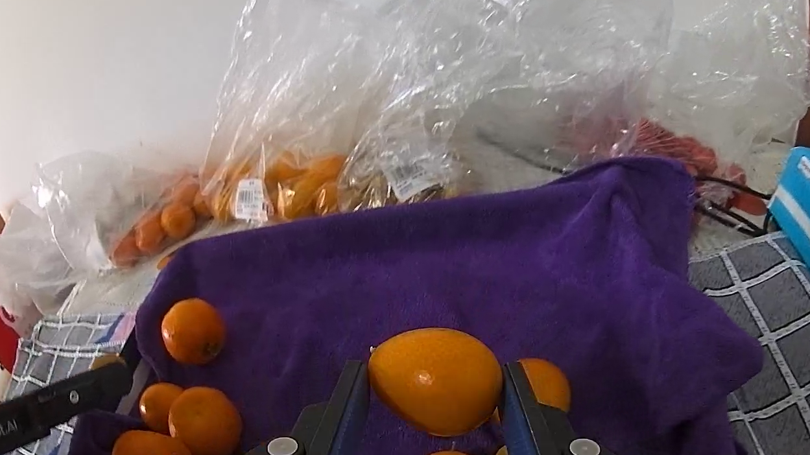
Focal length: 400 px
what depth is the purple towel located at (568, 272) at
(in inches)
8.7
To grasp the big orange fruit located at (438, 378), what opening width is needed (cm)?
3.5
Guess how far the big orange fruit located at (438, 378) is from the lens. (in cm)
10.2
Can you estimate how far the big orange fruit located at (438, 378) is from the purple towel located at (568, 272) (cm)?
14.4
